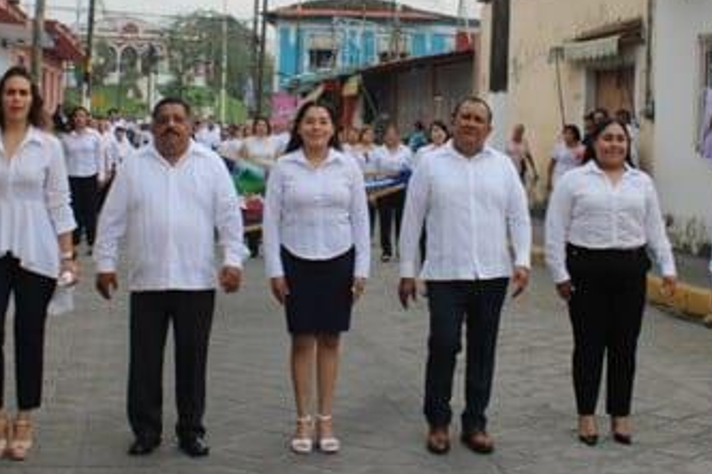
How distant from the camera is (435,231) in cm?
649

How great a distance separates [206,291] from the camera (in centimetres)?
621

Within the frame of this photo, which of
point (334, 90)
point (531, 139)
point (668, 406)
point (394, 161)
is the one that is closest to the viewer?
point (668, 406)

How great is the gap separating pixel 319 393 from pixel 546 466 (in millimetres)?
1126

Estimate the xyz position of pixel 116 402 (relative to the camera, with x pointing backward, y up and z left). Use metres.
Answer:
(-7.37, -0.91, 1.32)

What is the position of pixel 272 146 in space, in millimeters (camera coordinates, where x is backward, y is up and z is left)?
(-15256, 1059, 970)

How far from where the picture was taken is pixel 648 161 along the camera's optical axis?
17.6 meters

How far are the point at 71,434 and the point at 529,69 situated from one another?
17253 mm

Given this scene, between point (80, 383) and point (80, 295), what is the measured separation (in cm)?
407

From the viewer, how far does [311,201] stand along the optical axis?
6296 mm

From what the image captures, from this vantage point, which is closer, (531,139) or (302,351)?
(302,351)

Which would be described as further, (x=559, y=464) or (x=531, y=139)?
(x=531, y=139)

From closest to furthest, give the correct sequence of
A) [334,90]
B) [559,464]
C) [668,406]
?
[559,464] < [668,406] < [334,90]

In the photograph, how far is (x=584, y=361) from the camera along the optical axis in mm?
6781

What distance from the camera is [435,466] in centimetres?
619

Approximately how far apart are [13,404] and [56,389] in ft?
1.88

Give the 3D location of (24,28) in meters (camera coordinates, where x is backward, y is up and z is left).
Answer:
(-29.76, 4.76, 7.57)

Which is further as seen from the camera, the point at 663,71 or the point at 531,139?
the point at 531,139

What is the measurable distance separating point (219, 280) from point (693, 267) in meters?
8.68

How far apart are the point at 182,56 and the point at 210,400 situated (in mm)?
71835

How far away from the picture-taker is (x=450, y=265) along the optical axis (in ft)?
21.0

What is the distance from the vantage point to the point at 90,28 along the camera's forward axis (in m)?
46.5

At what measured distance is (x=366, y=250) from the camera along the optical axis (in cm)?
650
